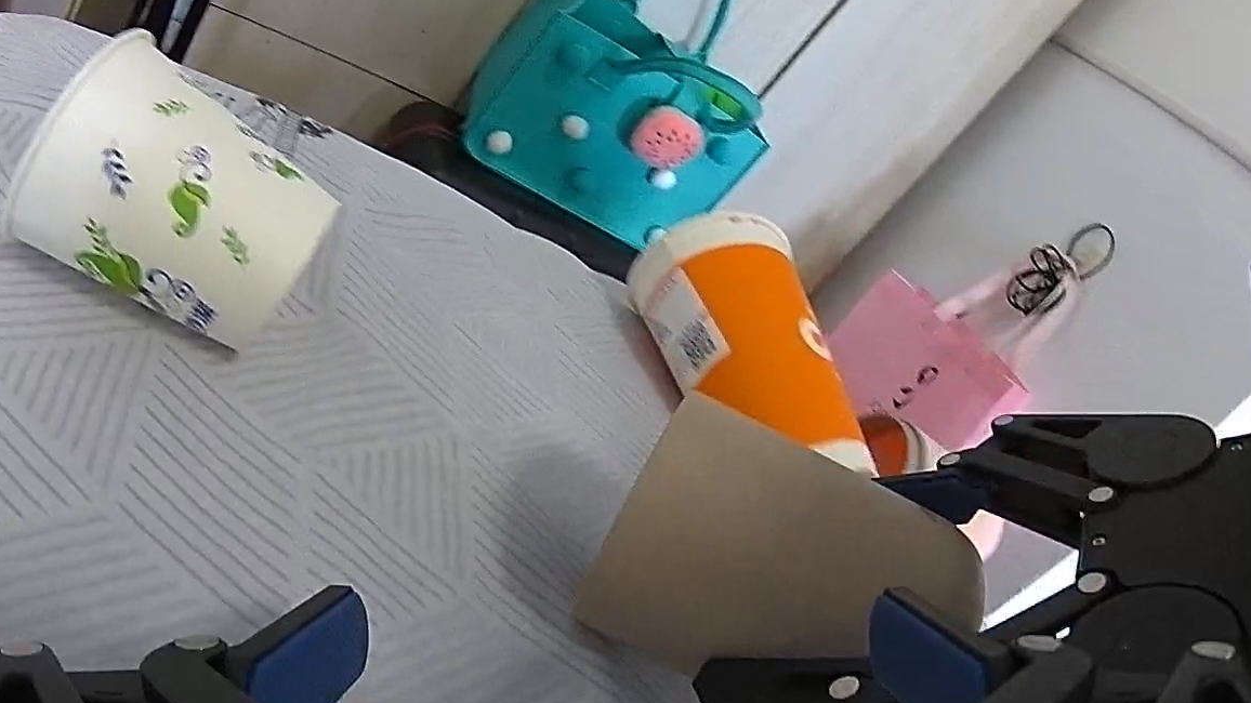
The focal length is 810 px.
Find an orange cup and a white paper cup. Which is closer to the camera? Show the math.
Orange cup: at (720, 296), depth ≈ 35.0 cm
White paper cup: at (143, 185), depth ≈ 16.8 cm
Comparison: 16.8 < 35.0
Answer: white paper cup
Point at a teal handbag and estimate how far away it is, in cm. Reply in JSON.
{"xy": [593, 111], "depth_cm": 79.0}
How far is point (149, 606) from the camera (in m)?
0.152
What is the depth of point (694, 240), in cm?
36.2
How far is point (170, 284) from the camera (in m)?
0.183
